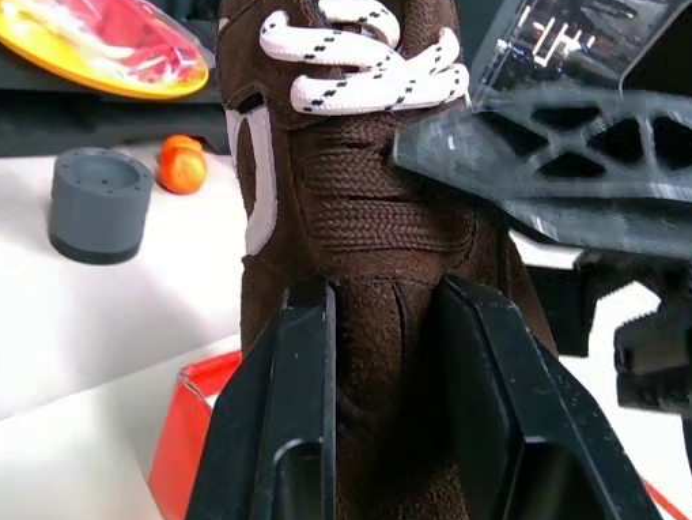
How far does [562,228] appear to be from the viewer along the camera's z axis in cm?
8.1

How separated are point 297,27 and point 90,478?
234 mm

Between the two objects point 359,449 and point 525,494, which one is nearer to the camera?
point 525,494

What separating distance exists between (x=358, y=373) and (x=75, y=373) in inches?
10.08

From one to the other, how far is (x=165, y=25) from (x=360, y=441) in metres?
0.446

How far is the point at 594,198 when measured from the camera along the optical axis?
0.083 meters

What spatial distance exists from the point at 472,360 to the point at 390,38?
6.4 centimetres

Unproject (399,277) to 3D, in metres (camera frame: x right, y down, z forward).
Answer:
(0.009, 0.003, 0.094)

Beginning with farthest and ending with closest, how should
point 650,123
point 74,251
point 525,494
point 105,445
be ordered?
point 74,251 > point 105,445 > point 650,123 > point 525,494

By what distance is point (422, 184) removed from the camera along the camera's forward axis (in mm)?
97

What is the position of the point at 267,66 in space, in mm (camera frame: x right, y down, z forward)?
(-15, -38, 104)

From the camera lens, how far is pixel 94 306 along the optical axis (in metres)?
0.334

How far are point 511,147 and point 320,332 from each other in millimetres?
46

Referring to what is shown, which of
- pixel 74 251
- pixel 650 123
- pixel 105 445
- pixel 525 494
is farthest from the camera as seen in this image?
pixel 74 251

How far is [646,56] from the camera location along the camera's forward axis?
143 millimetres

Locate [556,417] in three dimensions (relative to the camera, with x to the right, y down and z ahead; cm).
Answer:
(2.5, 1.9, 6.3)

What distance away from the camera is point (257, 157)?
0.112 meters

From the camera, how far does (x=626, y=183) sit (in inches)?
3.23

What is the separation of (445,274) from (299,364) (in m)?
0.039

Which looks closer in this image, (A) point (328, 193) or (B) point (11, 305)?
(A) point (328, 193)

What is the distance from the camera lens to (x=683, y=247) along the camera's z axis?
0.082 metres

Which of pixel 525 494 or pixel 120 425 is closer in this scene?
pixel 525 494

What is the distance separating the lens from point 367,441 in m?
0.091
